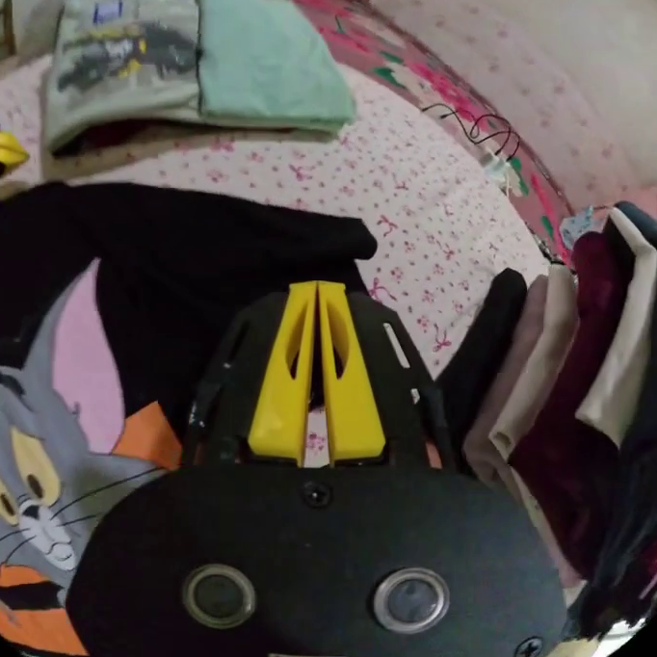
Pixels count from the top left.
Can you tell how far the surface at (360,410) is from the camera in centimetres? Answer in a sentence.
The camera is 7.1cm from the surface at (360,410).
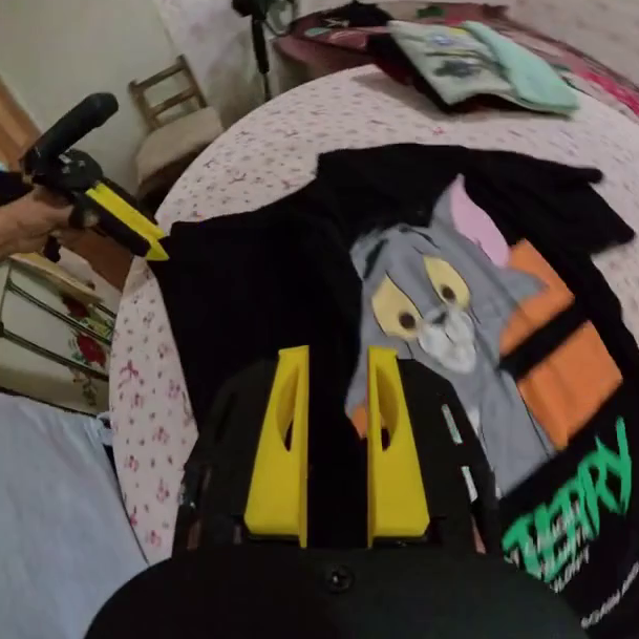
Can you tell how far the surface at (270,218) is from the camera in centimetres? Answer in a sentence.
The camera is 32.5cm from the surface at (270,218).
